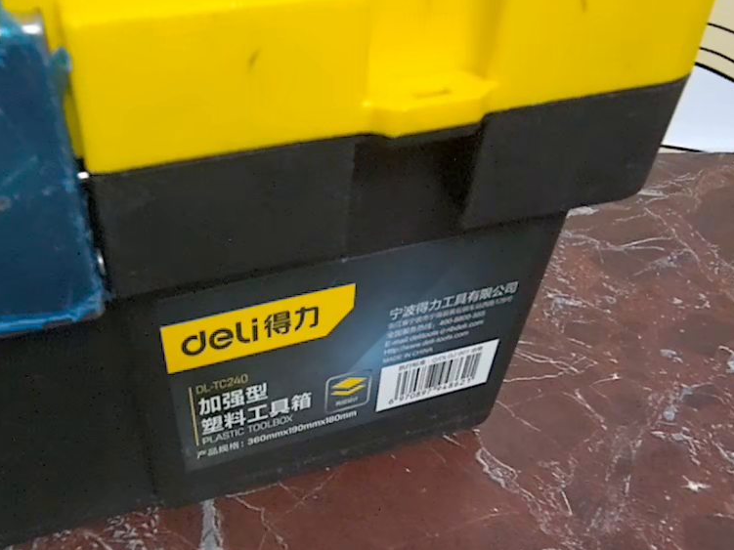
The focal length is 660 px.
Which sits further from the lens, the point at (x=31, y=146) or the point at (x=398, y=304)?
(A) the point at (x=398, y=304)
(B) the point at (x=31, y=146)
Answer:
A
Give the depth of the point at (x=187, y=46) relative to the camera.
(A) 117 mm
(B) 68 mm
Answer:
A
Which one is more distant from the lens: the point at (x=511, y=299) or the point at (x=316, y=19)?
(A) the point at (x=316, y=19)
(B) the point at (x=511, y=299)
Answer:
B
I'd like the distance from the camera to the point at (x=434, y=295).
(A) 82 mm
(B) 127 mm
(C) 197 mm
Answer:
C
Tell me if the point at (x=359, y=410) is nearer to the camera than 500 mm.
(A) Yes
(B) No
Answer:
A
